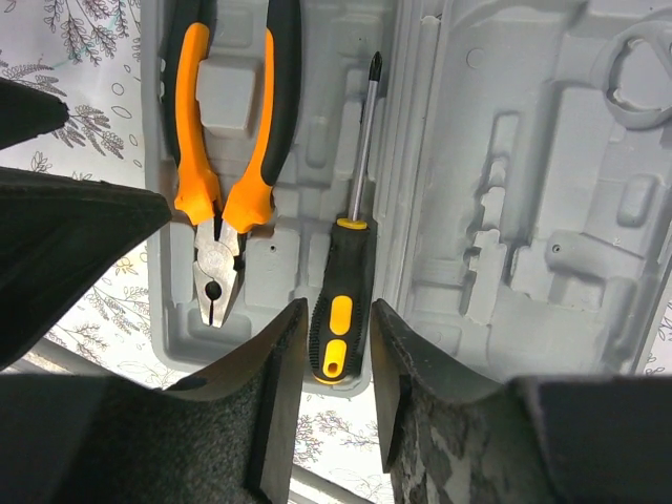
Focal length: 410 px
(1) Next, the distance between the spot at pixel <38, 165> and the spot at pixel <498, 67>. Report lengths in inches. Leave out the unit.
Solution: 9.7
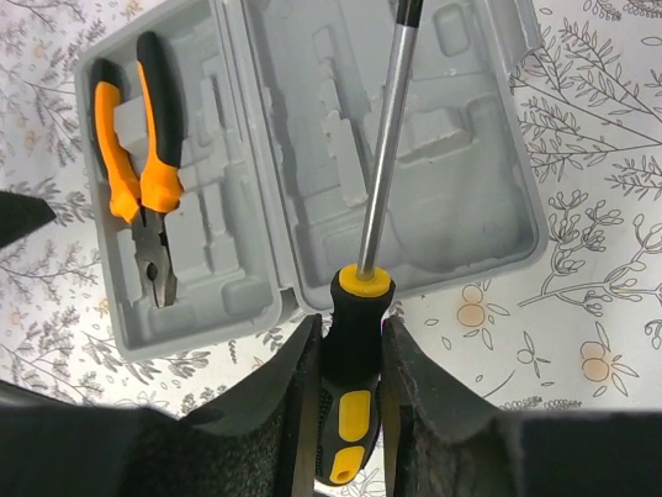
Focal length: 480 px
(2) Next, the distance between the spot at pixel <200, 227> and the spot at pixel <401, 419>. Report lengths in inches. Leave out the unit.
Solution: 8.1
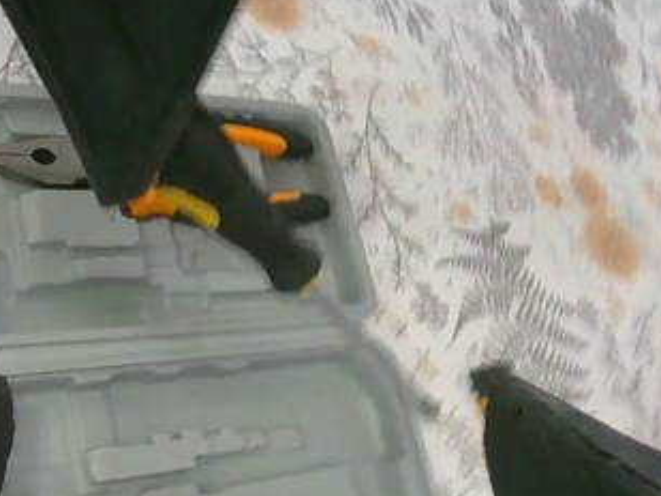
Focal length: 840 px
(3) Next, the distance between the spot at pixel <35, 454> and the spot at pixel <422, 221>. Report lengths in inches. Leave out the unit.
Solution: 10.1
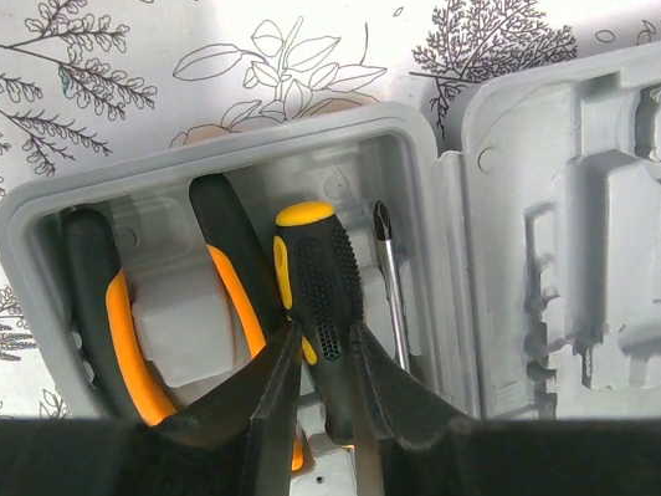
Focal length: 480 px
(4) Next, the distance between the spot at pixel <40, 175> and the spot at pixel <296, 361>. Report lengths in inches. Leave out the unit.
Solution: 3.6
